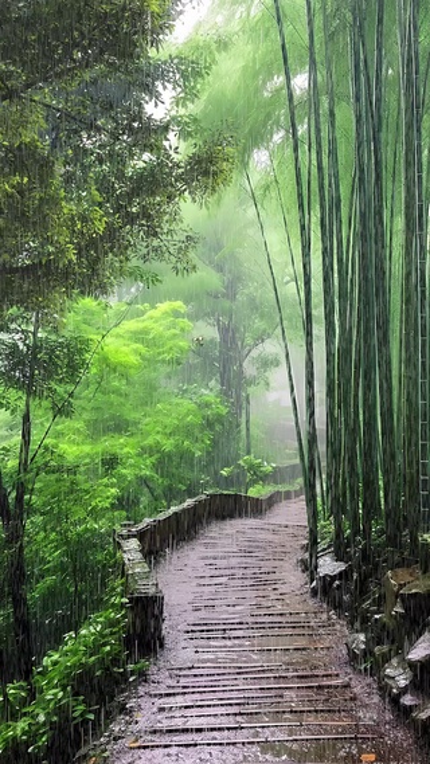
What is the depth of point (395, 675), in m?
2.912
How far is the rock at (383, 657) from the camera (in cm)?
316.8
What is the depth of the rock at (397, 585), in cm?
331.0
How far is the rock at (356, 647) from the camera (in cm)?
351.9
